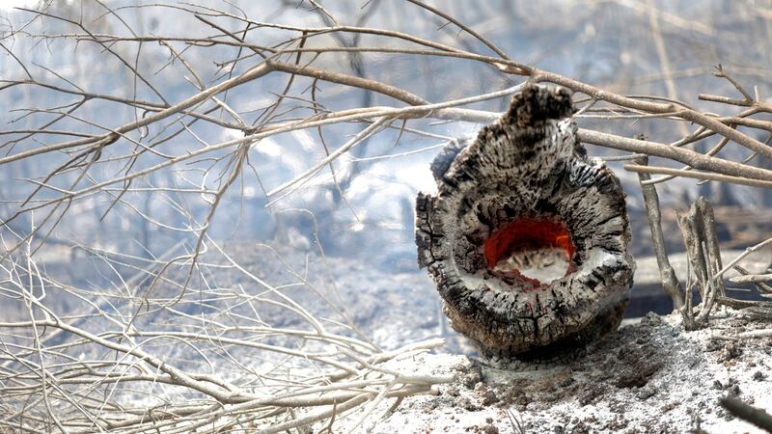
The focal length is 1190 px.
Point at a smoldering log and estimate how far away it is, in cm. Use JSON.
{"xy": [526, 233], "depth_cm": 144.2}
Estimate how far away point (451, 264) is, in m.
1.379
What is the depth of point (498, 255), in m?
1.434
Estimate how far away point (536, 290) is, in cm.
137.6
